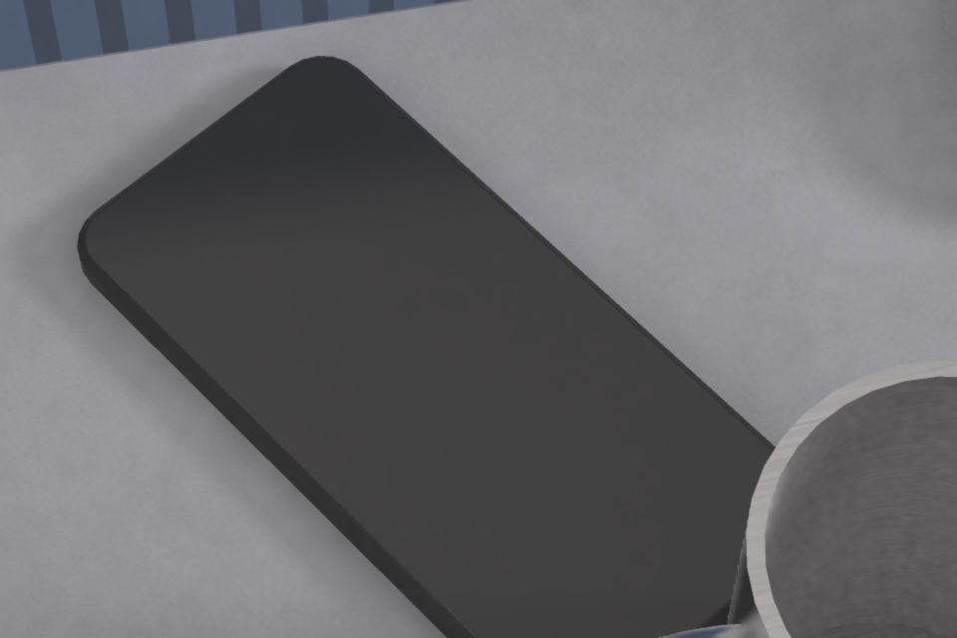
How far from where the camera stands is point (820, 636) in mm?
575

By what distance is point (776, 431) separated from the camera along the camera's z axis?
0.602 meters

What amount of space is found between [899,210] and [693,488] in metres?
0.086

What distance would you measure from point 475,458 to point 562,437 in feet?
0.060

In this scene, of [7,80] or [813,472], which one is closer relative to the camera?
[813,472]

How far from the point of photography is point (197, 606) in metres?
0.582

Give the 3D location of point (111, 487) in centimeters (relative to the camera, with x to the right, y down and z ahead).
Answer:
(-7.5, 3.4, 59.5)

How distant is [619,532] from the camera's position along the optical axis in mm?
581

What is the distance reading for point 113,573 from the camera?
58.5cm

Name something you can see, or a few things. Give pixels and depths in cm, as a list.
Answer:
- phone (432, 369): 59.9 cm

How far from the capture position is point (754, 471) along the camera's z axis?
0.588m

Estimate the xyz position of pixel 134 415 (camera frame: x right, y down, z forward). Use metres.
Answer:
(-0.071, 0.020, 0.603)

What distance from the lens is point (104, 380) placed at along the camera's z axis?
1.991 feet

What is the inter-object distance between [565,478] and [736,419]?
0.037 meters

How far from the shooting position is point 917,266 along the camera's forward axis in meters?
0.622

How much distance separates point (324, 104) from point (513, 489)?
0.331 feet

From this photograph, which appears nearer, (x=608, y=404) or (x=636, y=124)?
(x=608, y=404)
